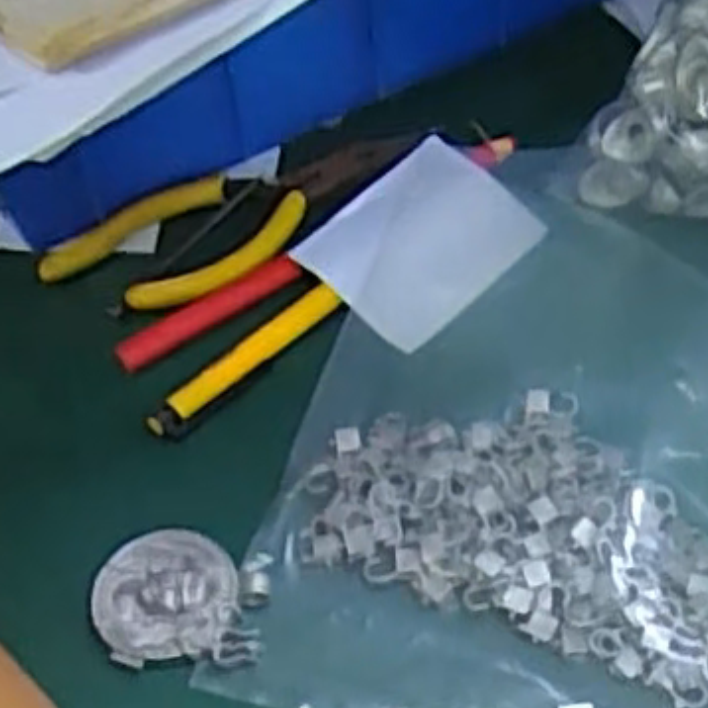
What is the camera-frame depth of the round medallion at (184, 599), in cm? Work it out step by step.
Opposite edges: (89, 598), (256, 597)
Physical size across the line of sight: about 4.6 cm
Size in pixels = sqrt((256 - 89)^2 + (598 - 597)^2) = 167 px
Focal length: about 1270 px
Depth = focal length * physical size / size in pixels = 1270 * 4.6 / 167 = 35.0 cm
